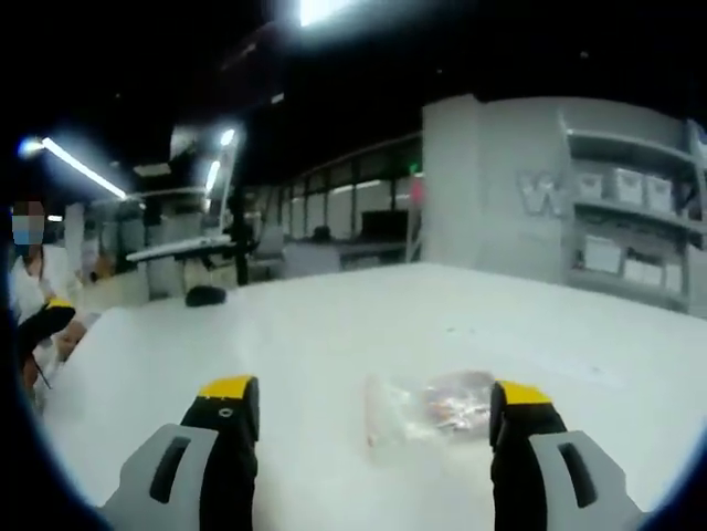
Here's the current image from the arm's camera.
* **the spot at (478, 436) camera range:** 5 inches
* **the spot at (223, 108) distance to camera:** 16 inches
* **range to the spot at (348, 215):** 180 inches
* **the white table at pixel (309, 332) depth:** 13 inches
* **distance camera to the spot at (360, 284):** 24 inches
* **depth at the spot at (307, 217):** 209 inches
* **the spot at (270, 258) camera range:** 112 inches
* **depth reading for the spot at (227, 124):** 16 inches
